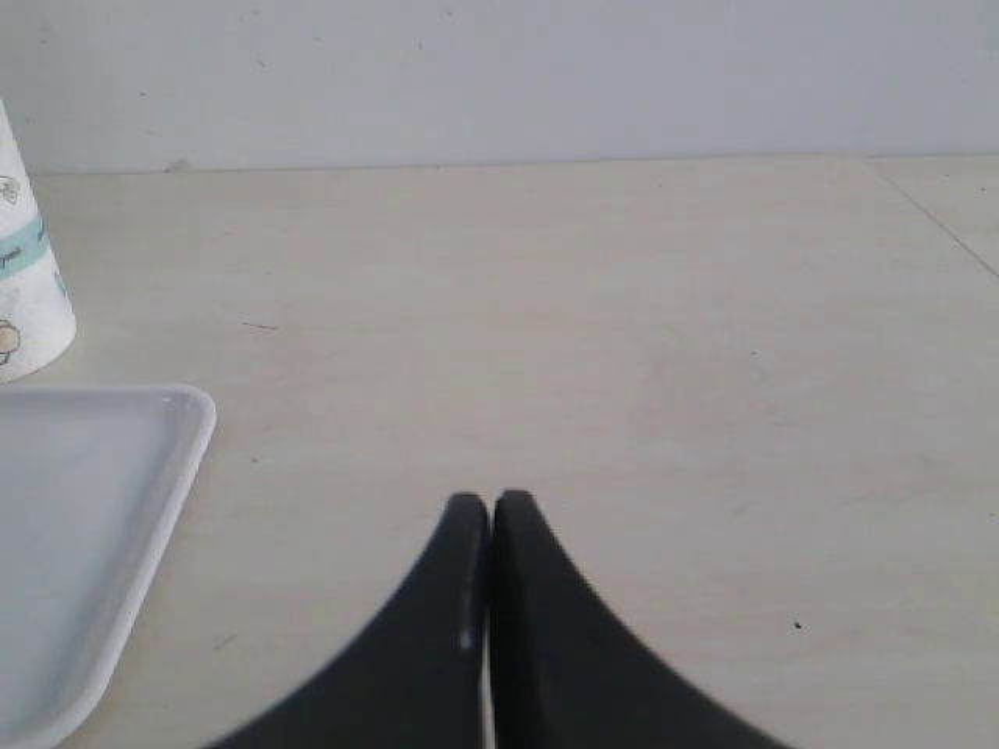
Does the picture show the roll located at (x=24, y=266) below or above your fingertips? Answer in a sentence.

In the picture, the roll located at (x=24, y=266) is above the fingertips.

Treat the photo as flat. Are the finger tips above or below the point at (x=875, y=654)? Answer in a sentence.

The finger tips appear above the point at (x=875, y=654) in the photo.

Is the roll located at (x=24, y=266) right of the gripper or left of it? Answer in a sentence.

Pretty sure it's left.

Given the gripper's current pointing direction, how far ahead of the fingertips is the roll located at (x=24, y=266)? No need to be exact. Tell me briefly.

12 in.

